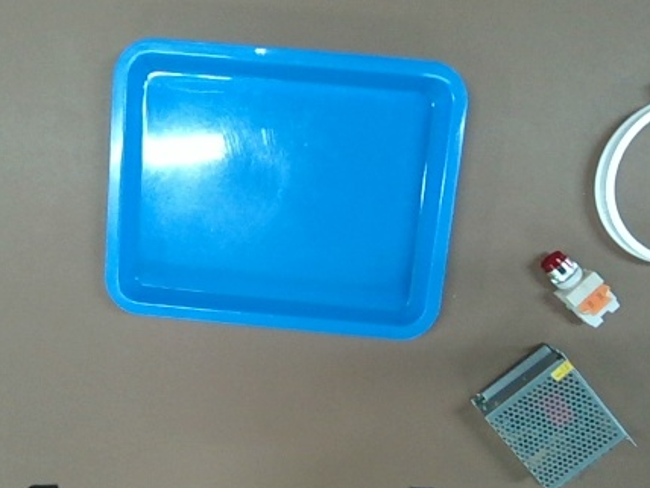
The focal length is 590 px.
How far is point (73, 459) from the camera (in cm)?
65.3
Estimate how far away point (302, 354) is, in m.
0.623
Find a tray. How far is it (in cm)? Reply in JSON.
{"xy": [281, 193], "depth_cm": 59.4}
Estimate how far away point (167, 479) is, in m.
0.653
